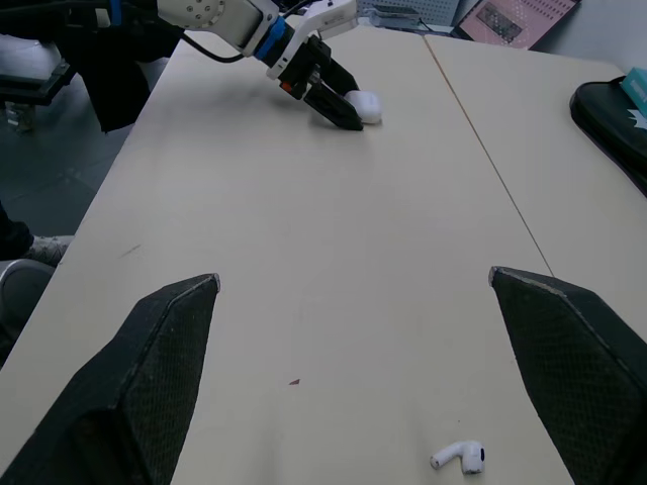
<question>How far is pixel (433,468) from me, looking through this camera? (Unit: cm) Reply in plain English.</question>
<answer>Estimated at 21.9 centimetres.</answer>
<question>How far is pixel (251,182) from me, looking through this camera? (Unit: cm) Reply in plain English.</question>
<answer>Estimated at 36.1 centimetres.</answer>
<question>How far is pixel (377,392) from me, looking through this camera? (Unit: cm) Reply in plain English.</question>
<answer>Estimated at 24.4 centimetres.</answer>
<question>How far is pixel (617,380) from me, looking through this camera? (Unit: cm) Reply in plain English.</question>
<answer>Estimated at 6.0 centimetres.</answer>
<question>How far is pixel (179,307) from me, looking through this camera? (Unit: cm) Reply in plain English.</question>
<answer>Estimated at 7.9 centimetres.</answer>
